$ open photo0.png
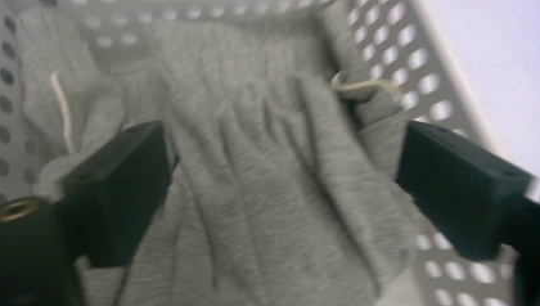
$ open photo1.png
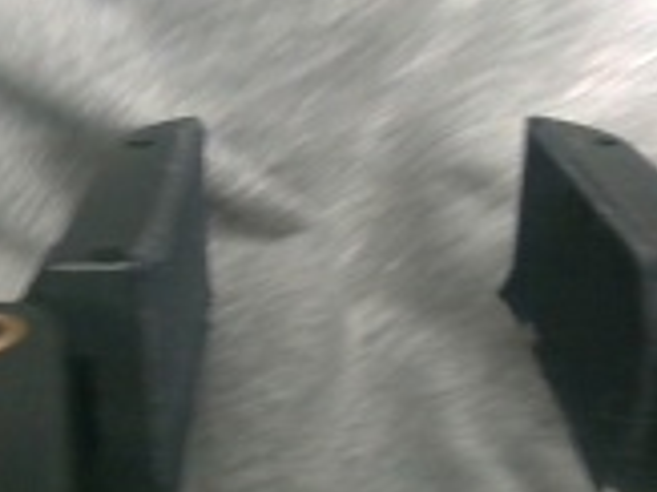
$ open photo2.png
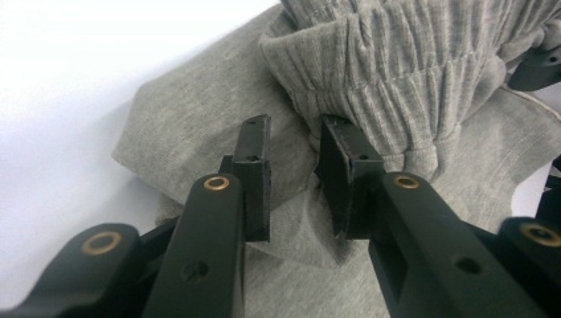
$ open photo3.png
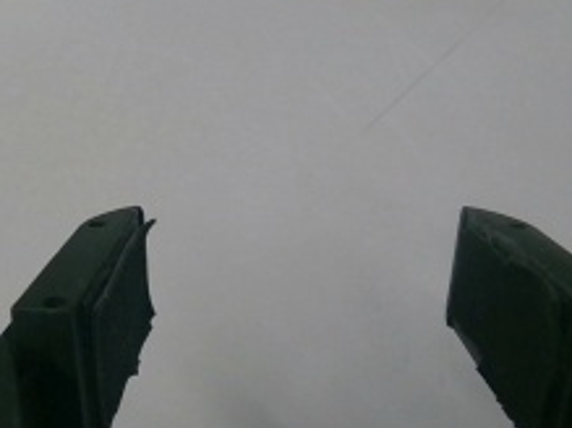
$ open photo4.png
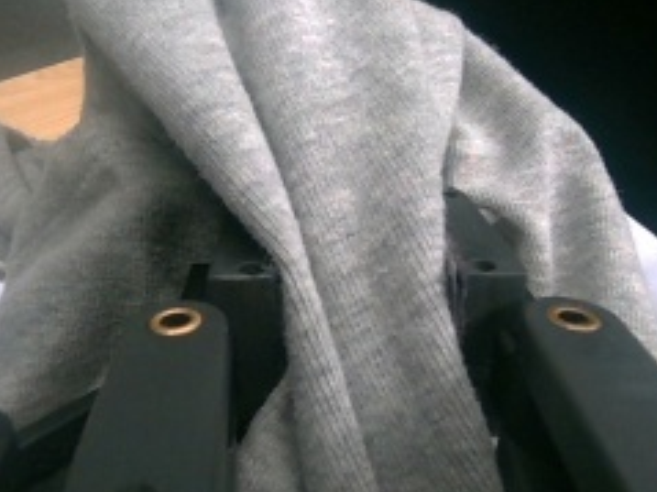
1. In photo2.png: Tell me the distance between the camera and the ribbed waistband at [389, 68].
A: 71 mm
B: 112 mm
B
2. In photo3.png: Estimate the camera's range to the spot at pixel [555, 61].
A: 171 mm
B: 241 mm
B
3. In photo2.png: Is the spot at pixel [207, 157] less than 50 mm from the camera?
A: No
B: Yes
A
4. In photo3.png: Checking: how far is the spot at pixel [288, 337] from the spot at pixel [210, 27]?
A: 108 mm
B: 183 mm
B
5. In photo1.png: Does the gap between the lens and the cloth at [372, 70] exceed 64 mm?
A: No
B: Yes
B
